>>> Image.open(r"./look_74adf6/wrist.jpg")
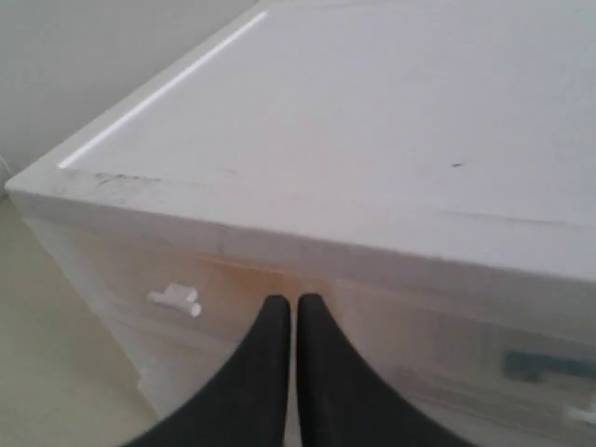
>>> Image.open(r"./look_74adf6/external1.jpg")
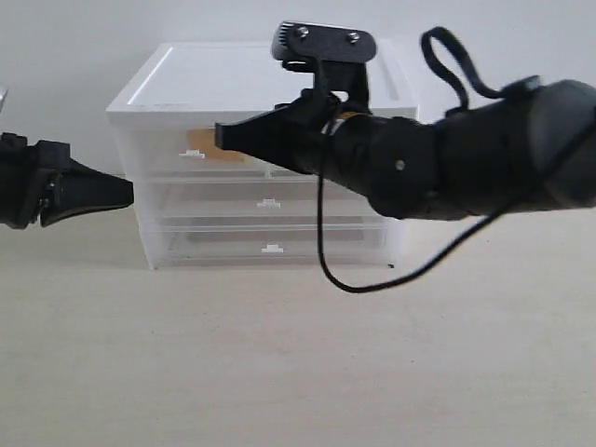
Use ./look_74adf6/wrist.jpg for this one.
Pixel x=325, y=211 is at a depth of 150 mm.
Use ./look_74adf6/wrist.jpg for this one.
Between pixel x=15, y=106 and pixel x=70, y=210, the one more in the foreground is pixel x=70, y=210.
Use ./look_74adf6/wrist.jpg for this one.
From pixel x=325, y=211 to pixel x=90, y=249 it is 129 mm.
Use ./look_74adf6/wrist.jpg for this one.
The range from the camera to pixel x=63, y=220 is 203 mm.
